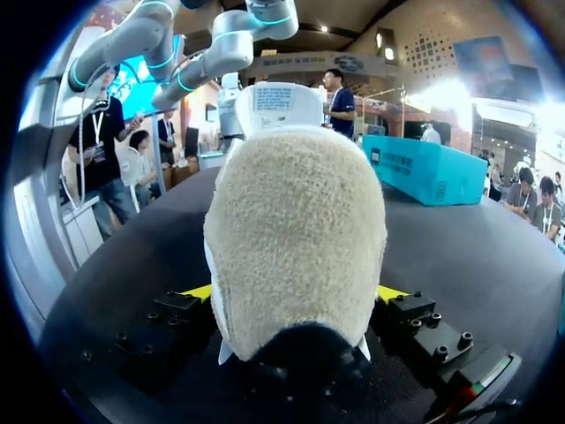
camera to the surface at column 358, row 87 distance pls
roughly 4.80 m
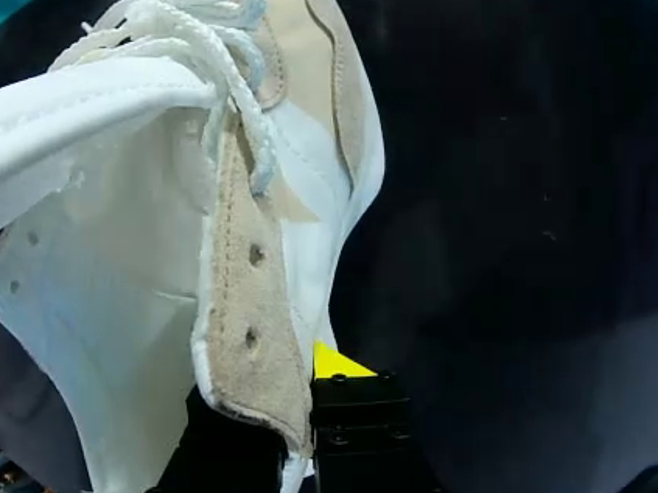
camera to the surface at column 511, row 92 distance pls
roughly 0.16 m
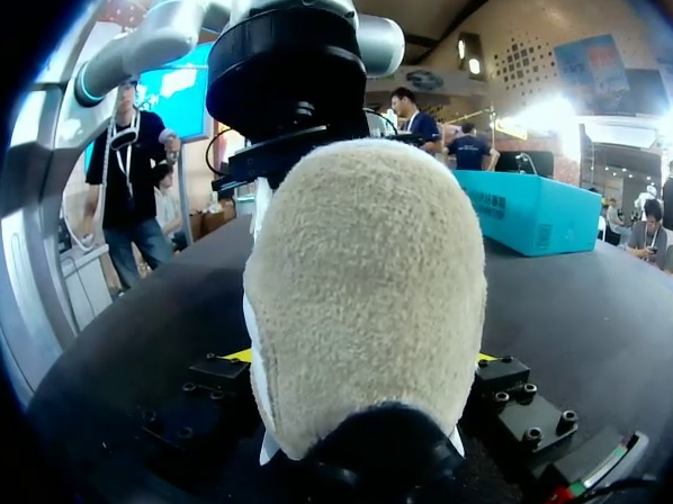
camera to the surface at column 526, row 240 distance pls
roughly 0.31 m
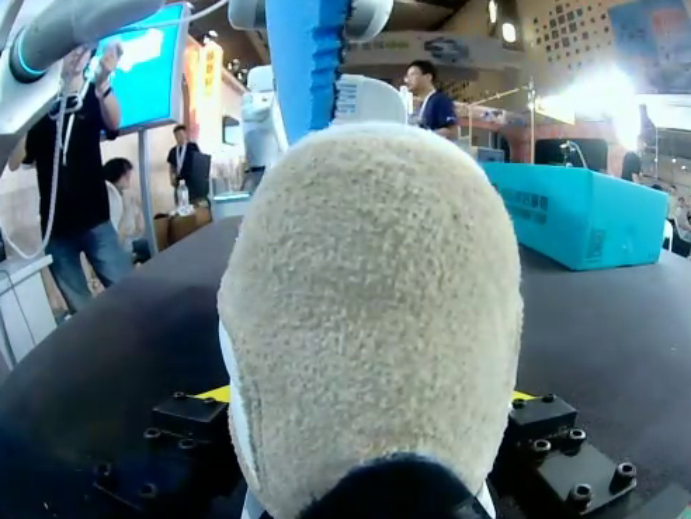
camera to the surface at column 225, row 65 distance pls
roughly 4.63 m
